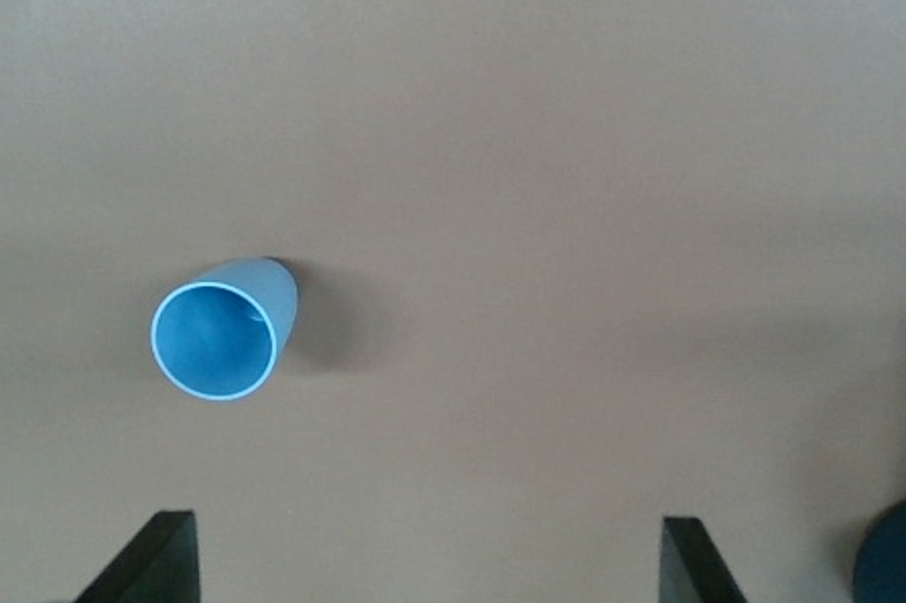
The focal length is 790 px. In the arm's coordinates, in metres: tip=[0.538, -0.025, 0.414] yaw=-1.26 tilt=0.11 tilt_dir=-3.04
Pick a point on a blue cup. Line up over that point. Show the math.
Blue cup: at (220, 331)
Going straight down, the gripper lands at: (480, 204)
Offset right in the image: about -0.183 m
Offset up in the image: about -0.083 m
Image right, in the arm's axes = (cos(yaw), sin(yaw)) = (cos(-1.26), sin(-1.26)) = (0.306, -0.952)
Image up, in the arm's axes = (-sin(yaw), cos(yaw)) = (0.952, 0.306)
Move = offset right * image right + offset up * image up = -0.183 * (0.306, -0.952) + (-0.083) * (0.952, 0.306) = (-0.135, 0.149) m
New position = tip + move = (0.538, -0.025) + (-0.135, 0.149) = (0.403, 0.124) m
Distance to move = sqrt((-0.135)^2 + 0.149^2) = 0.201 m
Lined up already (within 0.02 m)? 0.201 >= 0.02, so no
